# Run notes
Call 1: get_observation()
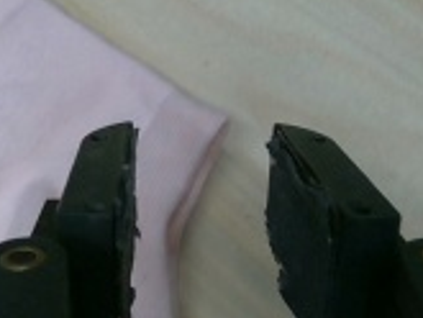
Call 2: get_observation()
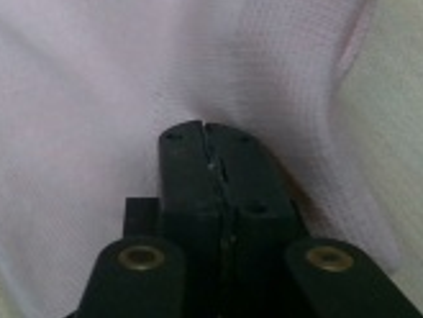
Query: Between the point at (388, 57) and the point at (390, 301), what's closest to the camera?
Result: The point at (390, 301)
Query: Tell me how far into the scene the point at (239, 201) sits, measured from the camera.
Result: About 0.077 m
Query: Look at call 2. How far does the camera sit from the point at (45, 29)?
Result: About 0.115 m
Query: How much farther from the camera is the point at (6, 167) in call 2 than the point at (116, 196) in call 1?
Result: 0.034 m
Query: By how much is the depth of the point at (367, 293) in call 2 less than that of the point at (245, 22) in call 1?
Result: 0.092 m
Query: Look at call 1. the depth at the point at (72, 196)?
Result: About 0.077 m
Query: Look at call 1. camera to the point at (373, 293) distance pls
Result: About 0.079 m
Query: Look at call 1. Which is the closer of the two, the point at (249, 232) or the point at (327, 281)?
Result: The point at (327, 281)
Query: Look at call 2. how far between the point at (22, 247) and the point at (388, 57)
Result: About 0.086 m
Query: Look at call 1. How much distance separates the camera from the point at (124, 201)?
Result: About 0.084 m
